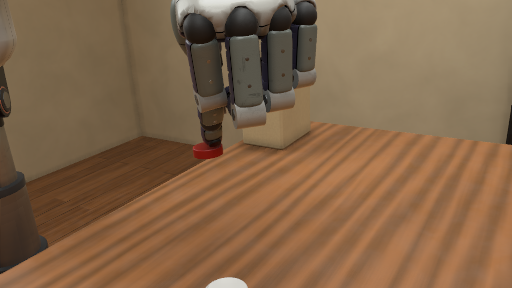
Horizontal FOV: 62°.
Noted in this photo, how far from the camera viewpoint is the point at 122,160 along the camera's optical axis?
3.376 metres

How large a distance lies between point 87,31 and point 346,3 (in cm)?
200.6

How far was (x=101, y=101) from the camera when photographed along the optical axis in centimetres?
351.8

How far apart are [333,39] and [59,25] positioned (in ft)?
6.514

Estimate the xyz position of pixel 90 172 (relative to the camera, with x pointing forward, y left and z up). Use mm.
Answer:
(3179, 1235, -213)

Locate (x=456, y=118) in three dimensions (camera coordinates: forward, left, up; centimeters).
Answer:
(243.6, -114.7, 14.6)

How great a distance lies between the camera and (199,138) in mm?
3568

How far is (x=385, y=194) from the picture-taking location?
0.877 m

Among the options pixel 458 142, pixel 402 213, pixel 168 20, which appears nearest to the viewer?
pixel 402 213

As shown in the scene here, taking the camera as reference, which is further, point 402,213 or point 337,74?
point 337,74

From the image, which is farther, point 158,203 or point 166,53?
point 166,53

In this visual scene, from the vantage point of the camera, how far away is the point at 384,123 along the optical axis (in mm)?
2672

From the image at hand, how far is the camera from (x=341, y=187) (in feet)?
3.015

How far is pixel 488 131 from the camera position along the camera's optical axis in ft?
7.771

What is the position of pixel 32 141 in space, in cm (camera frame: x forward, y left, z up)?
(306.2, 160.7, 1.8)

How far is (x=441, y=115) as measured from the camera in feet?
8.119

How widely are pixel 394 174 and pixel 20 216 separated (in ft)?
2.637

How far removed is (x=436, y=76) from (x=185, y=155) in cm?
192.7

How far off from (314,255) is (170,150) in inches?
116.24

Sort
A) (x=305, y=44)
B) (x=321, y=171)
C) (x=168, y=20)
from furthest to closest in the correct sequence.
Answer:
1. (x=168, y=20)
2. (x=321, y=171)
3. (x=305, y=44)

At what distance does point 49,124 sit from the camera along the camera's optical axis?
315.5 cm

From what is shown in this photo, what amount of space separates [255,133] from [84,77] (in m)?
2.610

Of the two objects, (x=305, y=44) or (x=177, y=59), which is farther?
(x=177, y=59)
